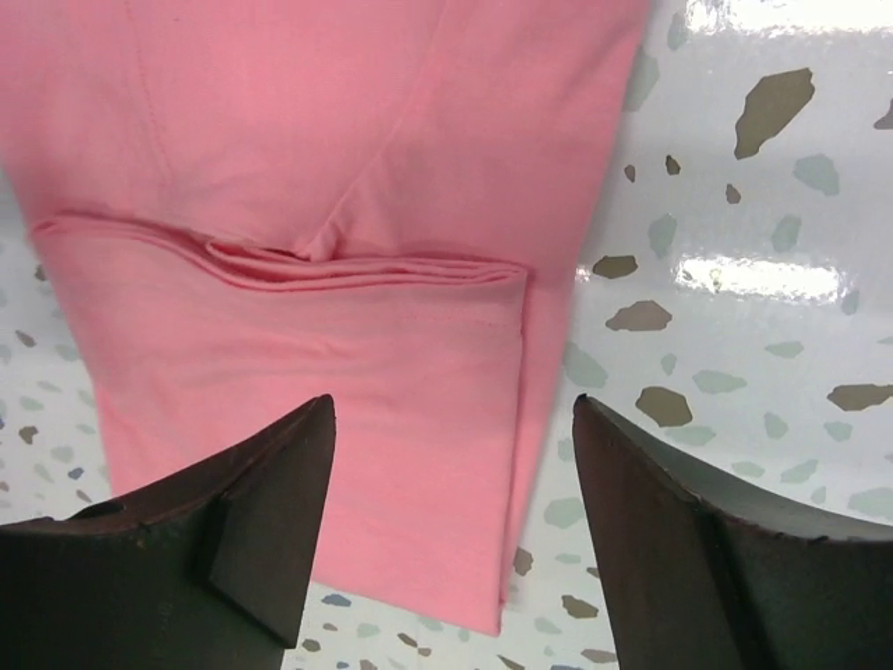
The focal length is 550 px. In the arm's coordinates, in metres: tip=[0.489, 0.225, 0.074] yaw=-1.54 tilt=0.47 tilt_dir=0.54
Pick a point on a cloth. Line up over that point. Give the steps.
Cloth: pixel (289, 201)
Spot straight below the gripper: (488, 332)
Error right in the image ≈ -0.069 m
Error up in the image ≈ 0.043 m
Image right, in the arm's axes = (cos(yaw), sin(yaw)) = (cos(-1.54), sin(-1.54)) = (0.031, -1.000)
Image up, in the arm's axes = (-sin(yaw), cos(yaw)) = (1.000, 0.031)
Move = error right * image right + error up * image up = -0.069 * (0.031, -1.000) + 0.043 * (1.000, 0.031) = (0.041, 0.070) m
New position = tip + move = (0.489, 0.225) + (0.041, 0.070) = (0.530, 0.295) m
Distance to move = sqrt(0.041^2 + 0.070^2) = 0.081 m
Already lined up (within 0.02 m)? 0.081 >= 0.02, so no
